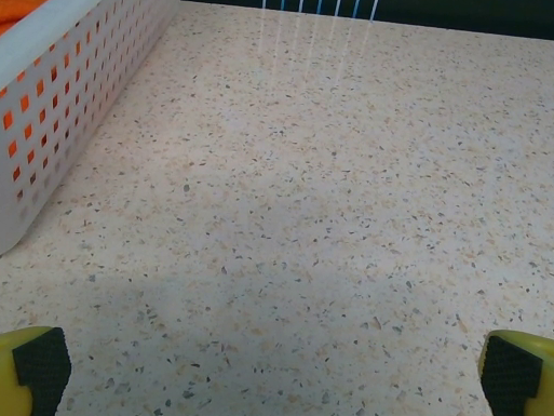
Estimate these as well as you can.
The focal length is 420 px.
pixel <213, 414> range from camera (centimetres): 16
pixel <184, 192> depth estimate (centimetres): 23
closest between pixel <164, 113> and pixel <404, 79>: pixel <164, 113>
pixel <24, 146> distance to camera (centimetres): 15
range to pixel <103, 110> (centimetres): 25
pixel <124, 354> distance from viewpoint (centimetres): 17
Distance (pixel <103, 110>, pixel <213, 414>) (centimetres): 18
